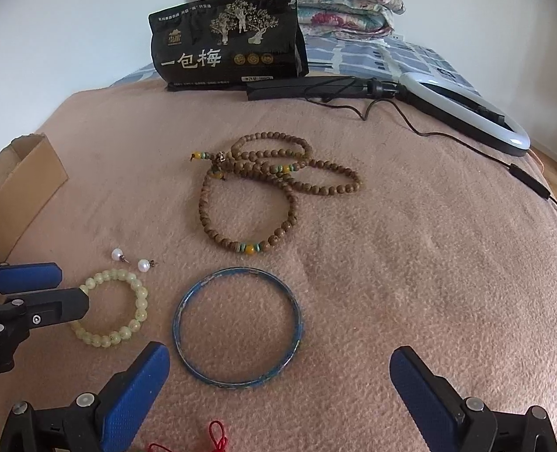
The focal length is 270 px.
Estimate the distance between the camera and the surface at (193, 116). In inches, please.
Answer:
The camera is 12 in from the surface at (193, 116).
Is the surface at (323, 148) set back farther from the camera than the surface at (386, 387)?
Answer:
yes
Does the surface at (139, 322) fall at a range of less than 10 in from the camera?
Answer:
yes
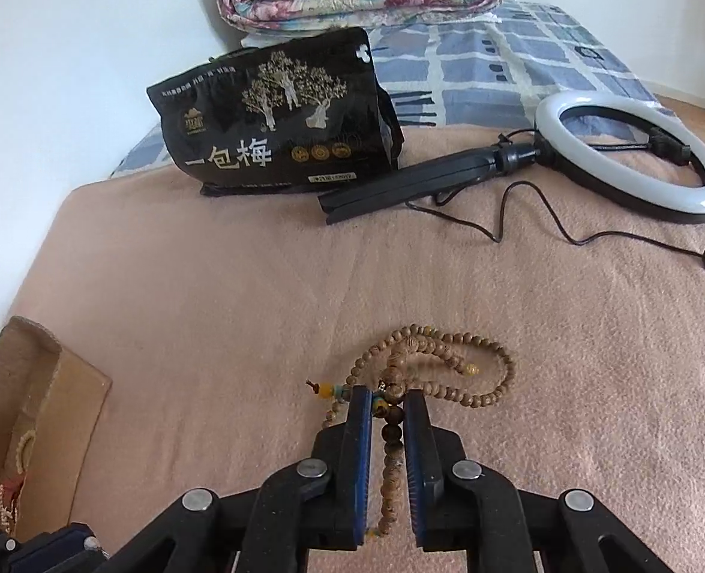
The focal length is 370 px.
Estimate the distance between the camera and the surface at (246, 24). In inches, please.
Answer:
The camera is 31 in from the surface at (246, 24).
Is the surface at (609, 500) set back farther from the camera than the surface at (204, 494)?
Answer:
yes
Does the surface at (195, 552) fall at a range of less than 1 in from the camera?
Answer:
no
